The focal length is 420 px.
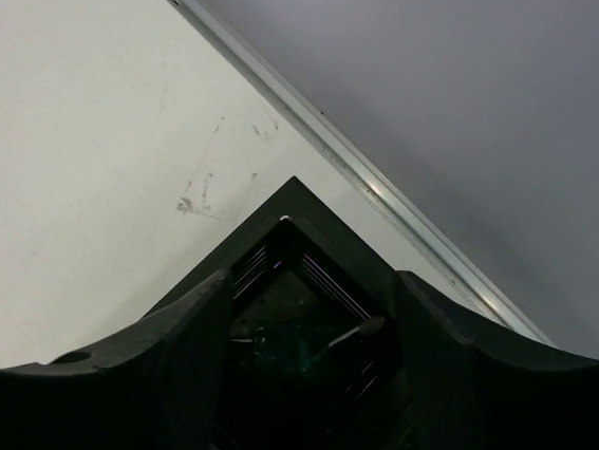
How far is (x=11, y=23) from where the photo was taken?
1.086ft

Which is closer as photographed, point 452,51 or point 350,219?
point 452,51

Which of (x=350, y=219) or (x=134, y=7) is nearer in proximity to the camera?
(x=350, y=219)

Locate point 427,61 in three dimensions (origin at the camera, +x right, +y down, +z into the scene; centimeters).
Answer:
(7.6, -9.7, 24.1)

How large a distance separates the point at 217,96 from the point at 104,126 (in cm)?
8.7

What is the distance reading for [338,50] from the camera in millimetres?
297

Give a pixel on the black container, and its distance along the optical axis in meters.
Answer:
[289,210], 0.175 meters

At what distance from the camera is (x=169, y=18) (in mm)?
344

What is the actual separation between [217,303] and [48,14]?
333 mm

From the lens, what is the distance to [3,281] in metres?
0.282

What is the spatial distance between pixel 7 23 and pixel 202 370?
1.171ft

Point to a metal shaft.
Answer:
(360, 327)

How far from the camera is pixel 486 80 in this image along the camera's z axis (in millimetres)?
219

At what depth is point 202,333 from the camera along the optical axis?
0.372ft

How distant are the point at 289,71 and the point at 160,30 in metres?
0.111

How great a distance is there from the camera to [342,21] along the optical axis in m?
0.273

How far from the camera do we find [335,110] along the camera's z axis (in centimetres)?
34.9

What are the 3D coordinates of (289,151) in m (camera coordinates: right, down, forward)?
(-0.007, -0.057, 0.320)

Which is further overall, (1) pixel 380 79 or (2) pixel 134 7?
(2) pixel 134 7

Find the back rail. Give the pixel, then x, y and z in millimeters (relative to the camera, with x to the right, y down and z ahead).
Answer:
(396, 210), at (79, -12, 336)
